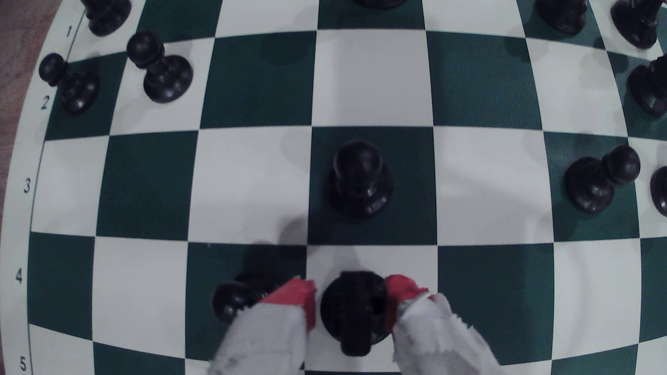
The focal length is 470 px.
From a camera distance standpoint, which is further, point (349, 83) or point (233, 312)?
point (349, 83)

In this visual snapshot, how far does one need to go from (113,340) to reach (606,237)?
16.6cm

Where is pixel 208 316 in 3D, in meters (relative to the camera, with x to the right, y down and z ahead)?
(-0.038, 0.039, 0.130)

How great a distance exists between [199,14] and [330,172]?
0.275 feet

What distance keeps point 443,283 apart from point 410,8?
96 mm

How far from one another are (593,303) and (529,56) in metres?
0.09

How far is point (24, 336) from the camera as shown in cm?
13.2

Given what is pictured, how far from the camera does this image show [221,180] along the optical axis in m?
0.14

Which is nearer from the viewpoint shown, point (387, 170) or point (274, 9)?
point (387, 170)

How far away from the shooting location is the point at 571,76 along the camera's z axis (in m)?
0.14

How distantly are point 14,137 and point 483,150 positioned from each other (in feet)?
0.63

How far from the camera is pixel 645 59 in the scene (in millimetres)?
143

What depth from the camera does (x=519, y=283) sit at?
0.13 metres

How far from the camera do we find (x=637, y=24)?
5.37 inches

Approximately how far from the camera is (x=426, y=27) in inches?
5.92

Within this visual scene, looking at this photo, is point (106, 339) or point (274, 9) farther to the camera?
point (274, 9)

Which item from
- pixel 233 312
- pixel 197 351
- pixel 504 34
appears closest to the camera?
pixel 233 312

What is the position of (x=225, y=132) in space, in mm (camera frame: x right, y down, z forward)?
(-35, -18, 145)

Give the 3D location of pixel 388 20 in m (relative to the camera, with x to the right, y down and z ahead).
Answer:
(0.019, -0.059, 0.152)

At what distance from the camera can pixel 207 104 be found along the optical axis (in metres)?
0.15

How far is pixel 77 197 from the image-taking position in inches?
5.68

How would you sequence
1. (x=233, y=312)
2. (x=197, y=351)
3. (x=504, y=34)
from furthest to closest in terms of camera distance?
(x=504, y=34) → (x=197, y=351) → (x=233, y=312)

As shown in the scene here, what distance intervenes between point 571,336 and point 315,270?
83 millimetres
